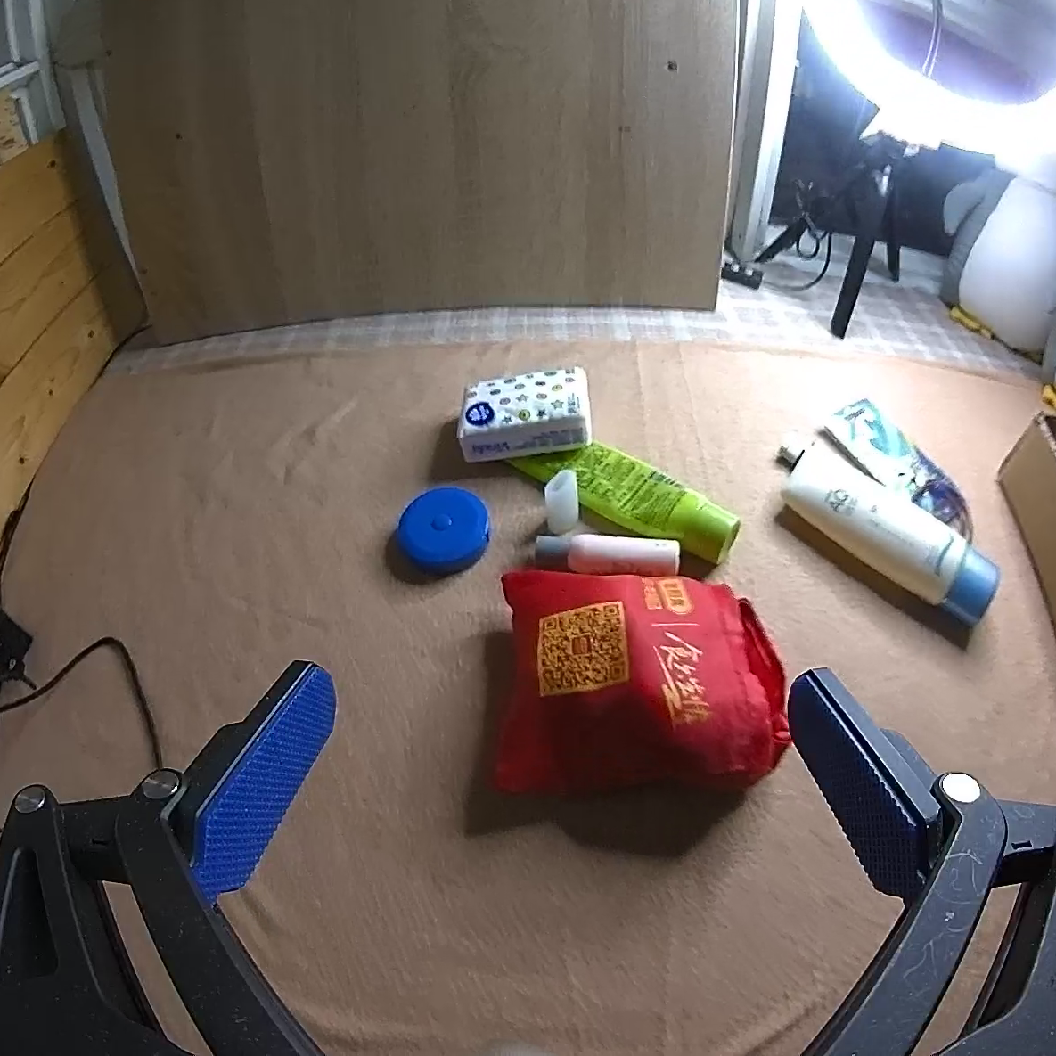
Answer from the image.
[request] If you flipped this picture across its horizontal axis, on which side of the blue cap located at [443, 530] would the green tube located at [626, 490] be: right or left?
[reply] Right.
[request] Which direction should a lid resting on the green tube located at [626, 490] be shifted in the image to cover the blue cap located at [443, 530] instead, right or left?
[reply] Left.
